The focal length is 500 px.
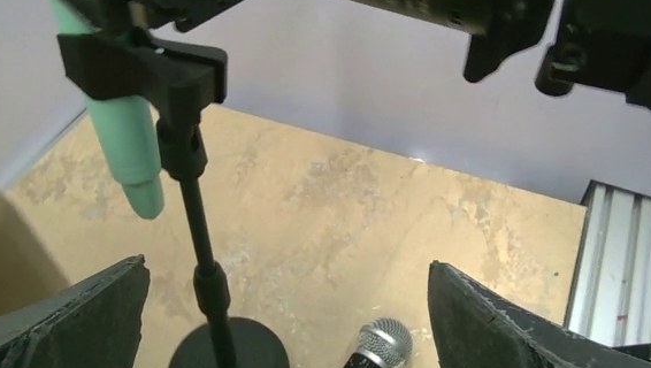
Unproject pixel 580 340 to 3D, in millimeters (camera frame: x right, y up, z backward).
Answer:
(46, -28, -90)

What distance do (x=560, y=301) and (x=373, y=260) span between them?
0.194 meters

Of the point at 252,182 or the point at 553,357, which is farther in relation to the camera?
the point at 252,182

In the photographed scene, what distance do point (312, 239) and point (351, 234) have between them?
1.80 inches

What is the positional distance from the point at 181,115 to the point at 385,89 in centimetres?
42.0

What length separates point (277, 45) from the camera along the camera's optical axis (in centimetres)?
65.2

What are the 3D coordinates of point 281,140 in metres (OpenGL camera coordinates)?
(-0.062, 0.059, -0.683)

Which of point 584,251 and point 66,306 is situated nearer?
point 66,306

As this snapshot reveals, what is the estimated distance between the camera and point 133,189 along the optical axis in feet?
0.972

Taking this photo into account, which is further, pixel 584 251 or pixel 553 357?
pixel 584 251

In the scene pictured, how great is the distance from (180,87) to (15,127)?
0.580 metres

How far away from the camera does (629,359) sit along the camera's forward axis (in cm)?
8.2

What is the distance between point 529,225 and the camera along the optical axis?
1.838 ft

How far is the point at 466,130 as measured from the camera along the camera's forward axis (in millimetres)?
614

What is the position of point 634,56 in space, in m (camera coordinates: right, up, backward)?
(0.067, 0.028, -0.109)

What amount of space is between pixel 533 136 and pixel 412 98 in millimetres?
148

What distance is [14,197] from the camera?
2.158ft

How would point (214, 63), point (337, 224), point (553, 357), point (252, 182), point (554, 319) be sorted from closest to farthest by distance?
point (553, 357)
point (214, 63)
point (554, 319)
point (337, 224)
point (252, 182)

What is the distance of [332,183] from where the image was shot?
0.625 m

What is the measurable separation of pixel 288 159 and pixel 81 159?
300 mm

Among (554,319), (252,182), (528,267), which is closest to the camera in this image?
(554,319)

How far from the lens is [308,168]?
2.122 ft

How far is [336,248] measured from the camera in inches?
22.18
